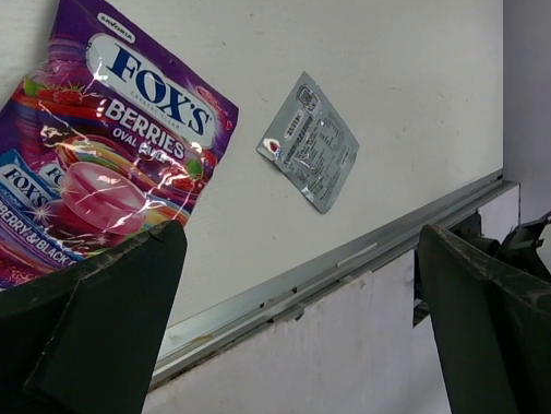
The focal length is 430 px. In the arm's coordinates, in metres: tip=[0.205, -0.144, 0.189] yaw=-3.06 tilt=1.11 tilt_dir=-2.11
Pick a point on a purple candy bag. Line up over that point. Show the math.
Purple candy bag: pixel (106, 144)
Going straight down, the gripper lands at: (120, 203)
Error right in the image ~ -0.007 m
Error up in the image ~ 0.033 m
Image right, in the arm's axes = (cos(yaw), sin(yaw)) = (cos(-3.06), sin(-3.06)) = (-0.997, -0.082)
Image up, in the arm's axes = (-sin(yaw), cos(yaw)) = (0.082, -0.997)
Move = error right * image right + error up * image up = -0.007 * (-0.997, -0.082) + 0.033 * (0.082, -0.997) = (0.010, -0.032) m
Goal = tip + move = (0.205, -0.144) + (0.010, -0.032) = (0.215, -0.176) m
Length of the move = sqrt(0.010**2 + (-0.032)**2) = 0.034 m
Lined up before the move (within 0.02 m)? 0.034 >= 0.02, so no
